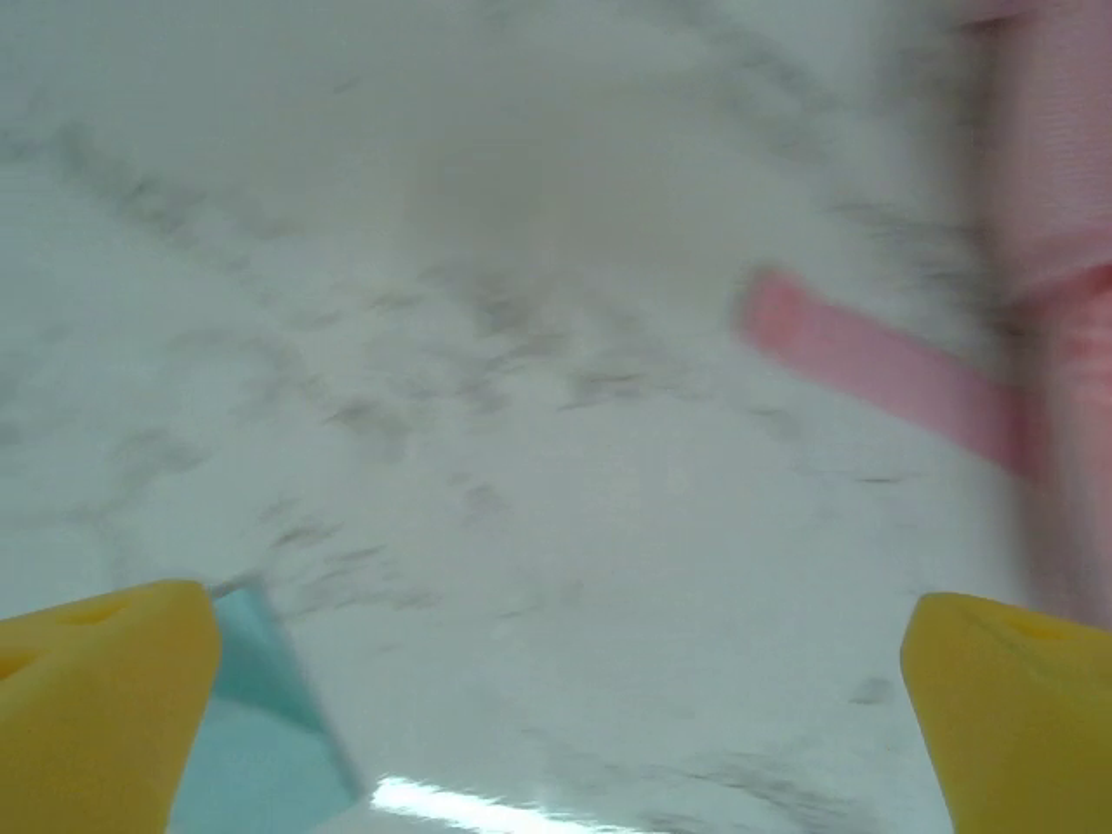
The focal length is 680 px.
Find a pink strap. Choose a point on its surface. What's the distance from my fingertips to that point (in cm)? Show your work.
Where the fingertips would meet: pixel (559, 627), depth ≈ 9.5 cm
Pink strap: pixel (840, 348), depth ≈ 22.7 cm
Ahead = object depth - fingertip depth = 22.7 - 9.5 = 13.2 cm
Right of the fingertips ≈ 9.6 cm
Down from the fingertips ≈ -5.2 cm
Straight-line distance = √(ahead² + right² + down²) = √(13.2² + 9.6² + (-5.2)²) = 17.1 cm
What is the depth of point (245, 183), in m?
0.215
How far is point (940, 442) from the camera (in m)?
0.229
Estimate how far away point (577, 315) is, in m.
0.222
